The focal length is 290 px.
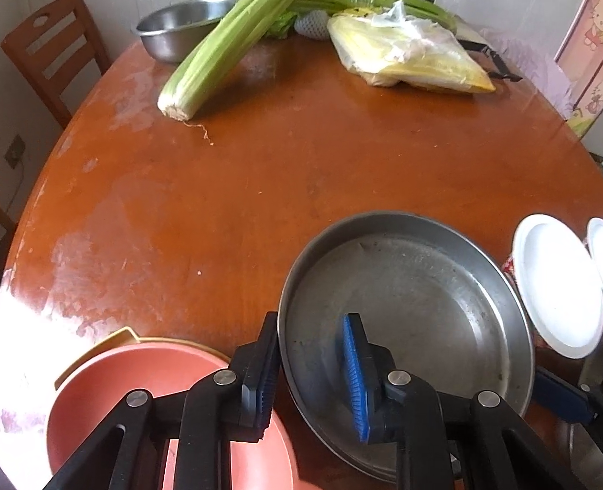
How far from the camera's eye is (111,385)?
12.7 centimetres

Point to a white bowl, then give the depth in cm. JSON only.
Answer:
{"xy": [559, 286], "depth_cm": 17.4}

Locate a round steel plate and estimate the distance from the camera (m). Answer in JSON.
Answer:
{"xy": [418, 300], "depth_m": 0.147}

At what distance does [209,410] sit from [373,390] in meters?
0.046

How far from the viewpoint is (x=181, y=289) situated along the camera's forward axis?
0.182 m

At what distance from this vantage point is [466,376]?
0.416 feet

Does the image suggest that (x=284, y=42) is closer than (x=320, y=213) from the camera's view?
No

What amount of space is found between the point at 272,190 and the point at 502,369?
199mm

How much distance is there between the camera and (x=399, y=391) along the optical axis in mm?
73

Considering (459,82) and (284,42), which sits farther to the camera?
(284,42)

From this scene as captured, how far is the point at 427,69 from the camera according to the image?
27.9cm

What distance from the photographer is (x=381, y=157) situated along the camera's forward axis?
9.86 inches

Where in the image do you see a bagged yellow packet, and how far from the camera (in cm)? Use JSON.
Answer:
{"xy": [408, 52], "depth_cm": 25.8}

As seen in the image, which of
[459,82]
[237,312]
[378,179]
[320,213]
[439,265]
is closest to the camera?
[439,265]

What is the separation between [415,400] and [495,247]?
201 millimetres

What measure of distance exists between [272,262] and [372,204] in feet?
0.296

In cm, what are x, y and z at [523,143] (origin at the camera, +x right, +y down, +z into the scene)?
(29.9, -13.9, 29.8)

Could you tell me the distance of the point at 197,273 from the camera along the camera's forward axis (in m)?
0.188

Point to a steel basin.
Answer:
[180,25]

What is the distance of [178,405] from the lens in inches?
2.85

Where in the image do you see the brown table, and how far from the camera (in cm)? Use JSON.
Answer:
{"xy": [237, 186], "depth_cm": 22.4}

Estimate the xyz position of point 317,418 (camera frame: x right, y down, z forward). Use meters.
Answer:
(0.006, 0.072, 0.107)

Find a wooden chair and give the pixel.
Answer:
[53,47]
